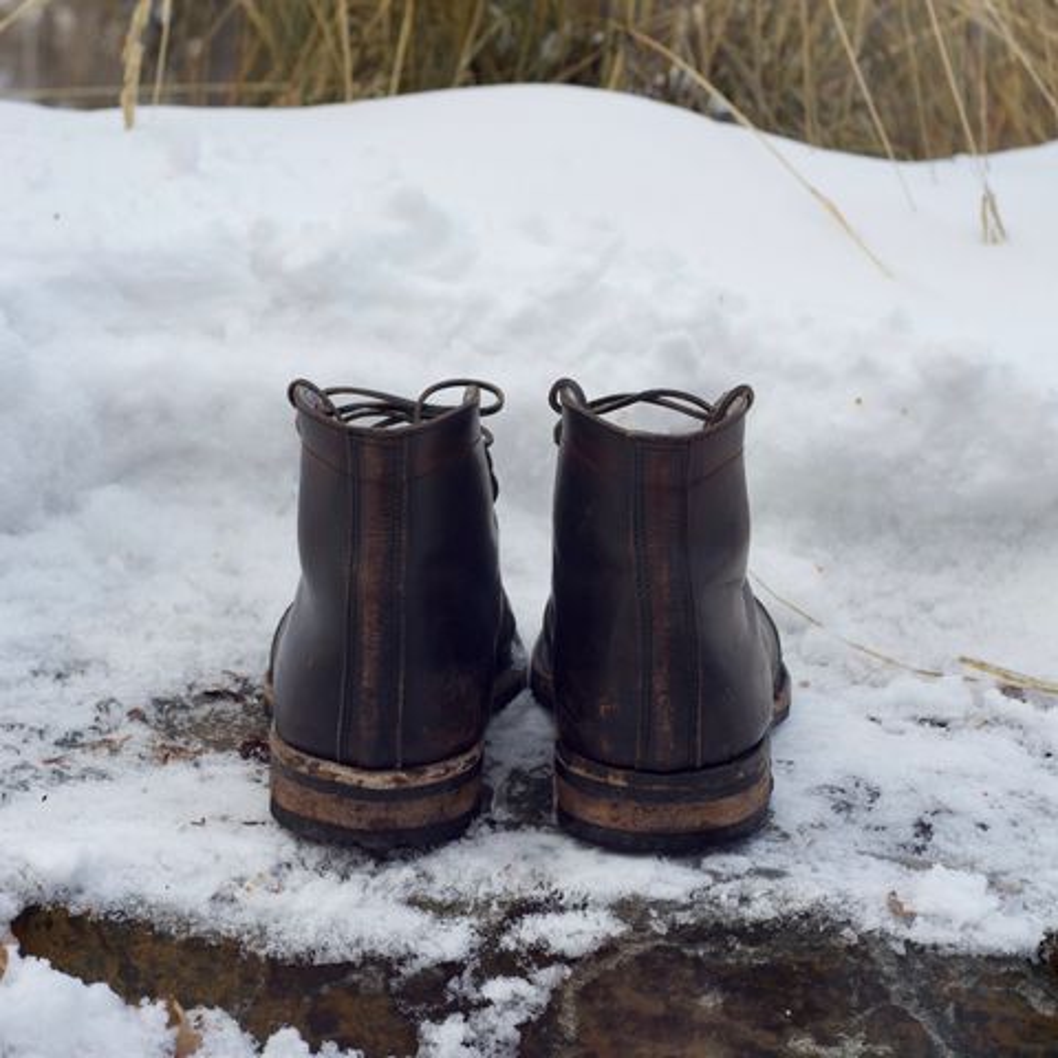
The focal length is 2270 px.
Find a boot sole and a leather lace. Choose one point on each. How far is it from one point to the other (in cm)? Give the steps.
Boot sole: pixel (380, 792), depth ~ 97.4 cm
Leather lace: pixel (402, 406), depth ~ 104.5 cm
Offset across the image ~ 17.0 cm
Depth offset = 104.5 - 97.4 = 7.1 cm
Total distance = sqrt(offset across the image**2 + depth offset**2) = sqrt(17.0**2 + 7.1**2) = 18.4 cm
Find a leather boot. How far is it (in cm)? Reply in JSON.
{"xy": [655, 627], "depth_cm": 97.0}
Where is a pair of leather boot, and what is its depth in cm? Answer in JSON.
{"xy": [461, 653], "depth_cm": 99.5}
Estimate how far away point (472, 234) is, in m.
1.40
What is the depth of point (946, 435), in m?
1.28
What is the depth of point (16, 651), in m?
1.15
